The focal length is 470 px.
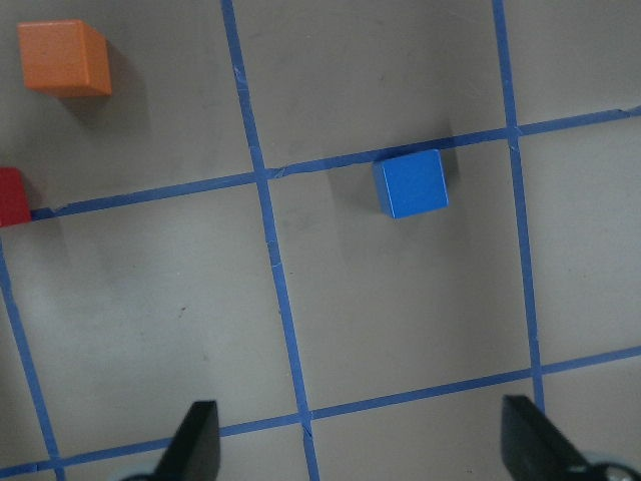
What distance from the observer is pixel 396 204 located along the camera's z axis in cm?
38.9

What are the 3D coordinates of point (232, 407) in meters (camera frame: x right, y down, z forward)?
(-0.088, 0.164, 0.457)

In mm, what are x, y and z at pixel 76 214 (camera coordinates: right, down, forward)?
(-223, -23, 421)

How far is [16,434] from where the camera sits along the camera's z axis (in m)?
0.447

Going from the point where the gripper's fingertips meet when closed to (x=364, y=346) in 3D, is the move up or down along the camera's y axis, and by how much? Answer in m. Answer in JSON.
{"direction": "down", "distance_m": 0.046}

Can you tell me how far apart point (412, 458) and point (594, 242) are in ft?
0.931

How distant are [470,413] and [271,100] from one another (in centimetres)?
36.4

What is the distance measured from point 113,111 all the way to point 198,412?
352 millimetres

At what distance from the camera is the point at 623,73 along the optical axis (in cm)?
43.4

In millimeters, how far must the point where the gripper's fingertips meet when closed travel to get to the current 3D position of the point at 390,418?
337

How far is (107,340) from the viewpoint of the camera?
0.440 meters

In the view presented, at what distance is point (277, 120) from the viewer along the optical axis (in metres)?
0.420

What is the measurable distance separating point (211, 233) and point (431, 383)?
0.261 metres

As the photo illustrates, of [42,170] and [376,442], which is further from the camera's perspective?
[376,442]

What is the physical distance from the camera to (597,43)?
0.429 m

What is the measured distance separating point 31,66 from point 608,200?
0.519 meters

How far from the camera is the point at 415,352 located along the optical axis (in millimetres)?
461

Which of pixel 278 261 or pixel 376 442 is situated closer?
pixel 278 261

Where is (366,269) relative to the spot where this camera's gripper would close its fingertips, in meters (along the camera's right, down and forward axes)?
(0.030, -0.030, 0.285)

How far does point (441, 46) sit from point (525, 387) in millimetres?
344

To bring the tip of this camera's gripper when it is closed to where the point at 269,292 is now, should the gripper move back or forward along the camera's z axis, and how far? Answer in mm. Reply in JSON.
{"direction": "forward", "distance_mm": 283}

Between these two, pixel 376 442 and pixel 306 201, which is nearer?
pixel 306 201

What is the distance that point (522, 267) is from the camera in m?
0.456

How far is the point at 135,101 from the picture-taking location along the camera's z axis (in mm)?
410

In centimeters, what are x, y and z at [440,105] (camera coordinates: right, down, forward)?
(10.8, -12.4, 42.8)
